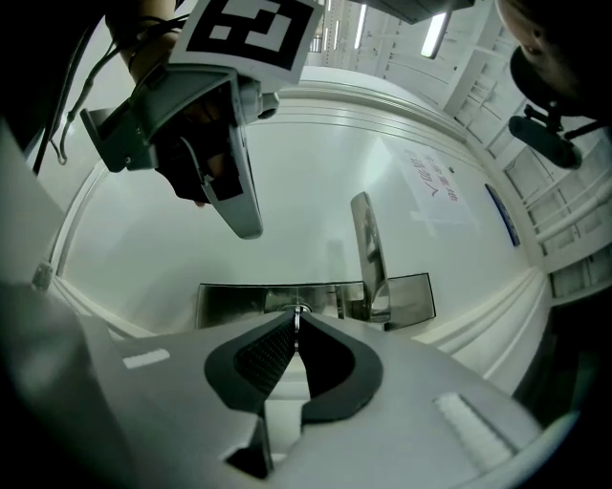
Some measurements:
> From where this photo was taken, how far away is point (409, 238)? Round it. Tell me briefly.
The camera depth at point (409, 238) is 0.21 meters.
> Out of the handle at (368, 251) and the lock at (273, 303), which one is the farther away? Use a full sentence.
Comparing how far the handle at (368, 251) and the lock at (273, 303) are from the camera, the farther is the lock.
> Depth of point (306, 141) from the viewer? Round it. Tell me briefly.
The distance between the lens and point (306, 141) is 0.30 meters.
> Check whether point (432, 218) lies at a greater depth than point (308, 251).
Yes.
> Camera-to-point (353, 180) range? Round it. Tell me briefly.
Point (353, 180) has a depth from the camera of 0.26 meters.
